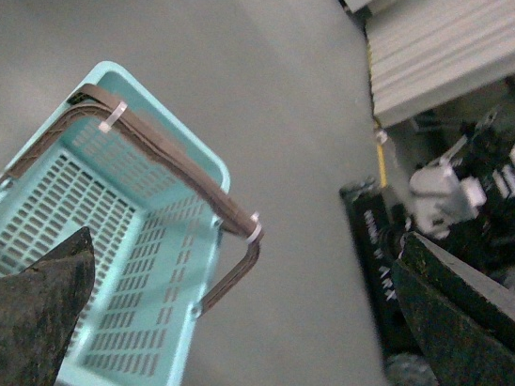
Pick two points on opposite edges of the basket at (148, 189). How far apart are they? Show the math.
True size ≈ 30.0 cm
Edges: (4, 174), (191, 334)
Size in the image = sqrt((191 - 4)^2 + (334 - 174)^2) = 246 px
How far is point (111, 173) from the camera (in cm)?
68.3
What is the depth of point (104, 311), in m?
0.613
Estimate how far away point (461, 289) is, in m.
0.078
